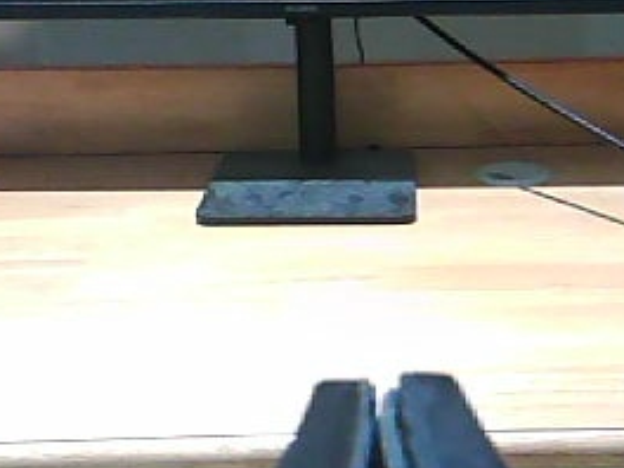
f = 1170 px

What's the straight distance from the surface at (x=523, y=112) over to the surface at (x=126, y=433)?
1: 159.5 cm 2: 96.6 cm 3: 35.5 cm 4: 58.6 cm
4
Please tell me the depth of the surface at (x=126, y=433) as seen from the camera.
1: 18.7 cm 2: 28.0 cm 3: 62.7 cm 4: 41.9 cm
3
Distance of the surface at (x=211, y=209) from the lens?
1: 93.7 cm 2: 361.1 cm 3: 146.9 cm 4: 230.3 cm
1
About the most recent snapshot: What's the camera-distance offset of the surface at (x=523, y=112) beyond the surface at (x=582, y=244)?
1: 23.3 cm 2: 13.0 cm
1
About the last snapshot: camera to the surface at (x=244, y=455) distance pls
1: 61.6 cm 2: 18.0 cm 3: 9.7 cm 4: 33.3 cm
1
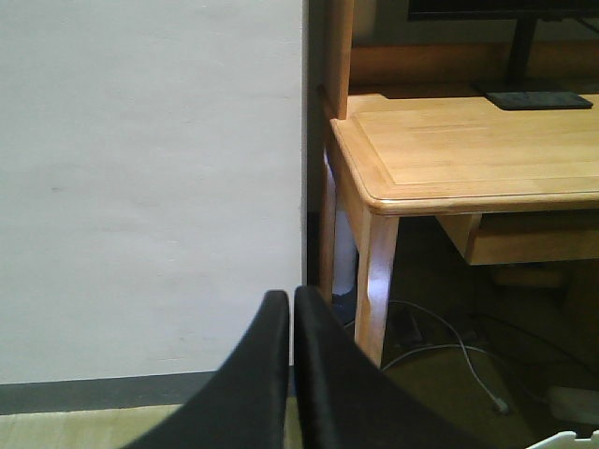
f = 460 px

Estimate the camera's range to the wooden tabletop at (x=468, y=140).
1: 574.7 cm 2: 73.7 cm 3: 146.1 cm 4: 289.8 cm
2
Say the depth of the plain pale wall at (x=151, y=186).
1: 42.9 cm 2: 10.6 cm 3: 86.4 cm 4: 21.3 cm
3
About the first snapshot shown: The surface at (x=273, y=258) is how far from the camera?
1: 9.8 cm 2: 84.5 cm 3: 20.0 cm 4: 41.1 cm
2
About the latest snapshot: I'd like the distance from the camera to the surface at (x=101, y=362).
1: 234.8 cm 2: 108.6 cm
2
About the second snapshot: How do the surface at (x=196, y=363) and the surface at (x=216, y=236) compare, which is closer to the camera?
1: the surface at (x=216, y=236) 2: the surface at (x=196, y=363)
1
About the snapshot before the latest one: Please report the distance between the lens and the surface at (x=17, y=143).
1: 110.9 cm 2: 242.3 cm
1
